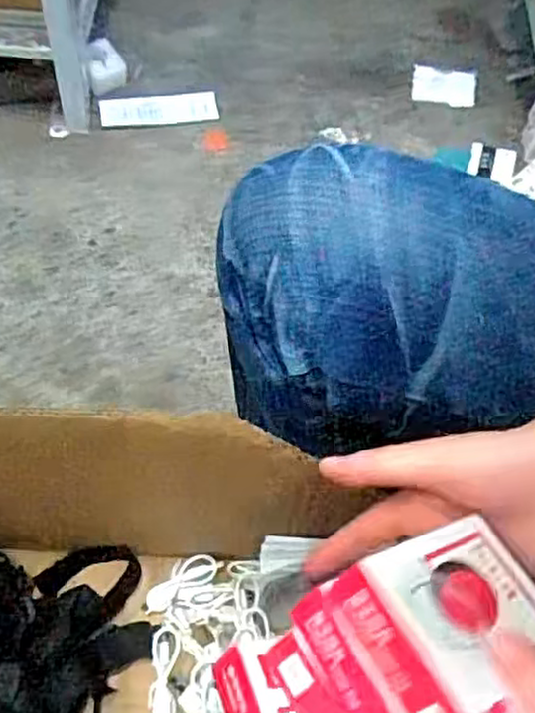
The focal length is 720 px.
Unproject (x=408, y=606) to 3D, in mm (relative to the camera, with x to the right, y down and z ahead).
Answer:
(50, 90, 260)

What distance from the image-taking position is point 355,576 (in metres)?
0.265

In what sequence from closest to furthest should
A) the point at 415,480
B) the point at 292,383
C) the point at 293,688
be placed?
the point at 293,688
the point at 415,480
the point at 292,383

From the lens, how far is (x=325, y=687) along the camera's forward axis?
0.904 feet

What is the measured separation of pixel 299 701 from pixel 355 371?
5.99 inches

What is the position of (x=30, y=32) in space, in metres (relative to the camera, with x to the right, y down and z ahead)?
(-0.304, -0.414, 0.906)

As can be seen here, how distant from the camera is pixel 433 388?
35.5 cm

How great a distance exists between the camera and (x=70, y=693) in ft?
1.449

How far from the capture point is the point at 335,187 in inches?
13.22

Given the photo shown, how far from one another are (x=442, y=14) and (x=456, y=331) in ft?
3.620

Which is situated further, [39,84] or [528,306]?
[39,84]

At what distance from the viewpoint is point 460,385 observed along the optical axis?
353mm

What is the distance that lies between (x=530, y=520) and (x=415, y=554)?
0.066 metres

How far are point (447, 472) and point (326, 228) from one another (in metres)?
0.123

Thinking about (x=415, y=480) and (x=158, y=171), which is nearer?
(x=415, y=480)

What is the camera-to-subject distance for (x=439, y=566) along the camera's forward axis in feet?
0.929

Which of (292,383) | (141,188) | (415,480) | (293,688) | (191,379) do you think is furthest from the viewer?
(141,188)

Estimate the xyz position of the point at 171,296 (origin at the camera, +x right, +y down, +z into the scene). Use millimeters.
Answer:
(-120, -74, 876)

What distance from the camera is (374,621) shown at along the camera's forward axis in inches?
10.13

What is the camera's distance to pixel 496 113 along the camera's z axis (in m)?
1.083

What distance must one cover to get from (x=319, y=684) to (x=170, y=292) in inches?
25.67

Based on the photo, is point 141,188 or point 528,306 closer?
point 528,306

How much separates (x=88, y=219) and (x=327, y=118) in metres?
0.381
